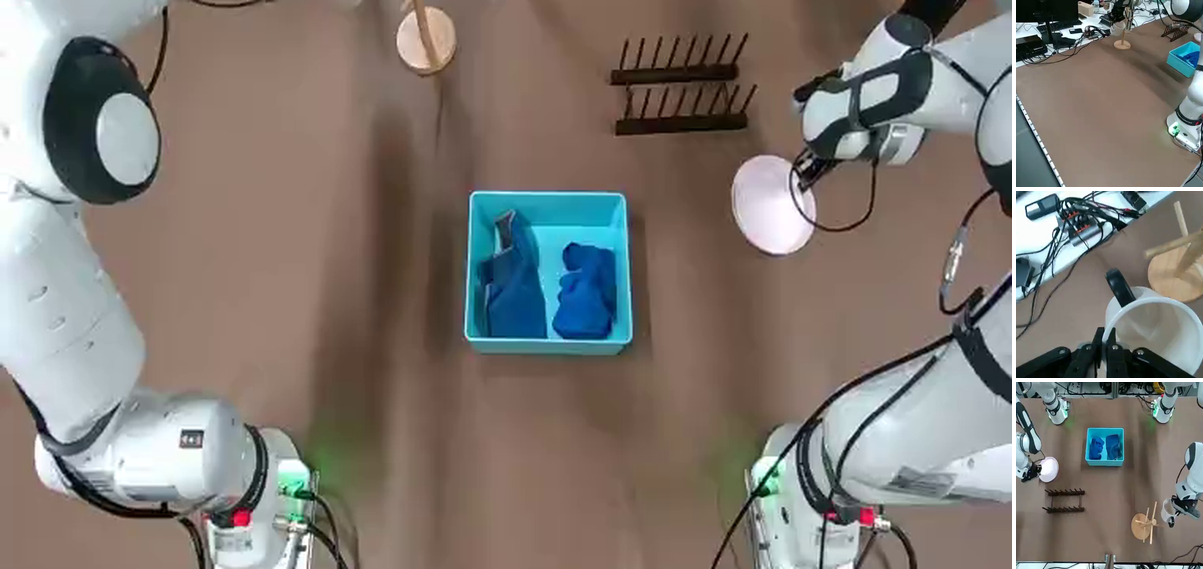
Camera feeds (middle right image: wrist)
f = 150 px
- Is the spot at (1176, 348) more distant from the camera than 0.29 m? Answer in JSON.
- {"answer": false}
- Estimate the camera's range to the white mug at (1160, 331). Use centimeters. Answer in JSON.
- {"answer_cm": 18.8}
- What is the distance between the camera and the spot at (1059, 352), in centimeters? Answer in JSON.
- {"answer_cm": 10.2}
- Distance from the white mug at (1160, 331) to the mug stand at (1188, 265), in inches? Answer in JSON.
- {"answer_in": 6.1}
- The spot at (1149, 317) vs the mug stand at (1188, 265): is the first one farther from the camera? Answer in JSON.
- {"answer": false}
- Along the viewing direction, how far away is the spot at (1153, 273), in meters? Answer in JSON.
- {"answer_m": 0.401}
